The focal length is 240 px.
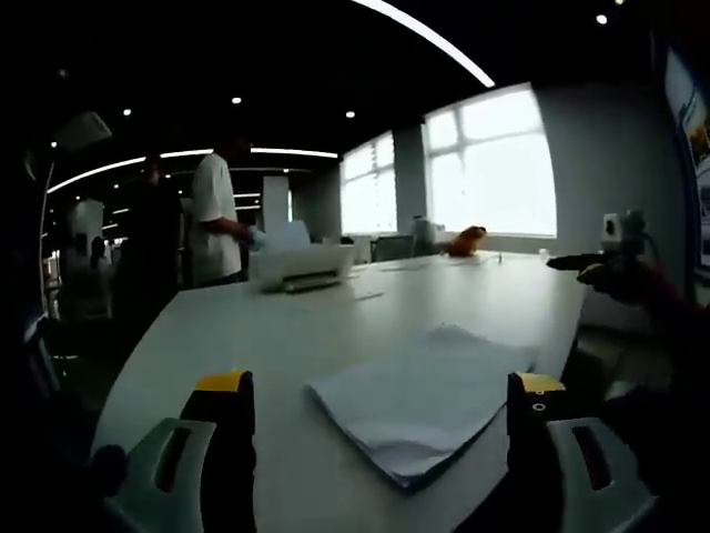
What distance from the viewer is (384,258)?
82.87 inches

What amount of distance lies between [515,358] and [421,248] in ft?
7.585

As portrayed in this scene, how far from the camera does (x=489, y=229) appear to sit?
2419mm

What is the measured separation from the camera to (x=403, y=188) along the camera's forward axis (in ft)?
11.167

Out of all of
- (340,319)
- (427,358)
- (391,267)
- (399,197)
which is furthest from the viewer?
(399,197)

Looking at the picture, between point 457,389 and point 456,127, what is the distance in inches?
123.40

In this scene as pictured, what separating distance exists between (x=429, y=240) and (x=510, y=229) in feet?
3.025

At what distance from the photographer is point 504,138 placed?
204.7 centimetres

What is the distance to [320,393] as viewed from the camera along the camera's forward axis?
26.1 cm

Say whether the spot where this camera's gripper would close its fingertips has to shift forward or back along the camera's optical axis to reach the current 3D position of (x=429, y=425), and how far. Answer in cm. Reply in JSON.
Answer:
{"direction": "forward", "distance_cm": 7.6}

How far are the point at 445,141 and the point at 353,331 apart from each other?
9.958 ft

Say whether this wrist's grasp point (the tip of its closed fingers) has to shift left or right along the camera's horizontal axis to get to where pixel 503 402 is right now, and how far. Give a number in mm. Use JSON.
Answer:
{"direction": "right", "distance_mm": 152}

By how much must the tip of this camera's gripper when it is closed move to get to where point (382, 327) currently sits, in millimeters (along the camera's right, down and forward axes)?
(15, 76, 360)

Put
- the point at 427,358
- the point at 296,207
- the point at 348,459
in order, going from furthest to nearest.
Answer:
the point at 296,207 → the point at 427,358 → the point at 348,459

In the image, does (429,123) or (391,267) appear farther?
(429,123)

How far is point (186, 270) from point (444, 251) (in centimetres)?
256.9

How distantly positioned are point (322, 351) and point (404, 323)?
198 mm

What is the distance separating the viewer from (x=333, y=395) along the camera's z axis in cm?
25.8

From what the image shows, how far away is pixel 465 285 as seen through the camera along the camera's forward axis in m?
0.807

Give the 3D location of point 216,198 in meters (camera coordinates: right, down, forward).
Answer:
(-0.896, -0.386, 1.053)

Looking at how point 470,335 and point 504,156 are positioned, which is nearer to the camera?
point 470,335

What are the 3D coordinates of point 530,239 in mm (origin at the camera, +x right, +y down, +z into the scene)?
(1584, -284, 2018)

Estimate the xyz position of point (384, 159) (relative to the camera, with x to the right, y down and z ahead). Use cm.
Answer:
(13.8, -182.9, 369.9)

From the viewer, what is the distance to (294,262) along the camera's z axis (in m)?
0.874

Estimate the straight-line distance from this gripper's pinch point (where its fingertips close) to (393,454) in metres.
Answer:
0.129

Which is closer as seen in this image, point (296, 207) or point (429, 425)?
point (429, 425)

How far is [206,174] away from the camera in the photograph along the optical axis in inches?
39.24
